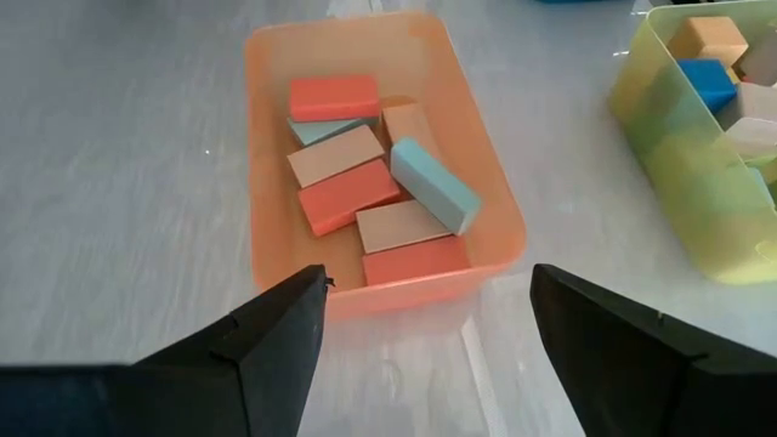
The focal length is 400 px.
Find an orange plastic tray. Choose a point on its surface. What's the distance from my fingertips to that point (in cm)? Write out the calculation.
Where the fingertips would meet: at (425, 286), depth ≈ 10.9 cm
Orange plastic tray: at (392, 46), depth ≈ 27.3 cm
Forward = object depth − fingertip depth = 27.3 − 10.9 = 16.4 cm
Right of the fingertips ≈ -0.7 cm
Down from the fingertips ≈ -13.8 cm
Straight-line distance = √(forward² + right² + down²) = √(16.4² + (-0.7)² + (-13.8)²) = 21.4 cm
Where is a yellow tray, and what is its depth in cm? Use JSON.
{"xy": [721, 214], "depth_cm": 22.2}
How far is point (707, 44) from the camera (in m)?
0.26
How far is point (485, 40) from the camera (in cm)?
34.8
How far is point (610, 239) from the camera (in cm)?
25.7
